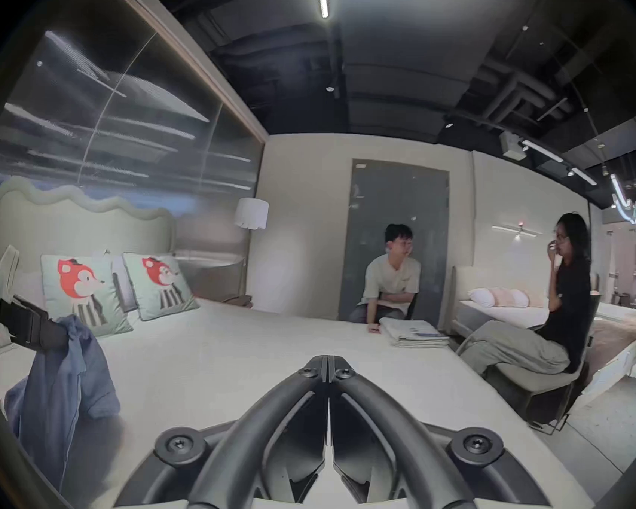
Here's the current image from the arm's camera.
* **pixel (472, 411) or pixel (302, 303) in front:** Pixel (472, 411)
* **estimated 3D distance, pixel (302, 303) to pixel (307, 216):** 4 feet
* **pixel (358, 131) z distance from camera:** 9 feet
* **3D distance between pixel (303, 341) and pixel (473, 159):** 11 feet
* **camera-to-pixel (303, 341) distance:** 3 feet
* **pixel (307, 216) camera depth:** 10 feet
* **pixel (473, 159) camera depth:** 8 feet
